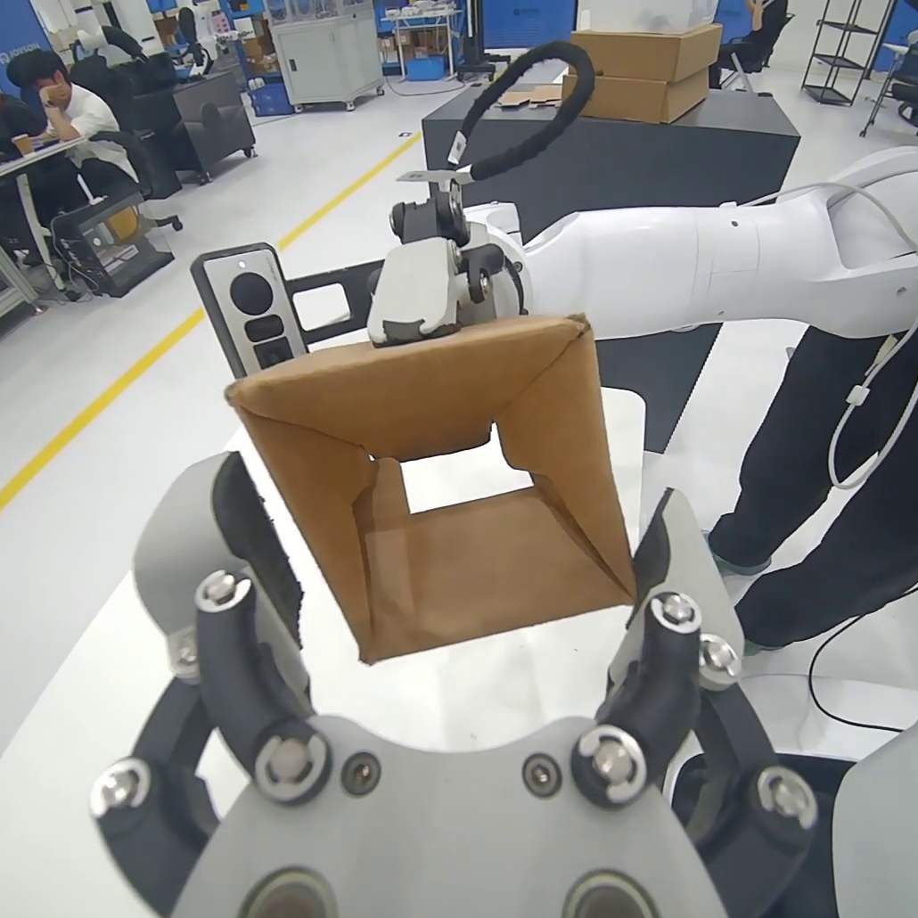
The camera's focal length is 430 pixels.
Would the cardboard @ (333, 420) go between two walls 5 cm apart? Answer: No.
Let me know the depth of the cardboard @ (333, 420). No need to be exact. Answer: 10 cm.
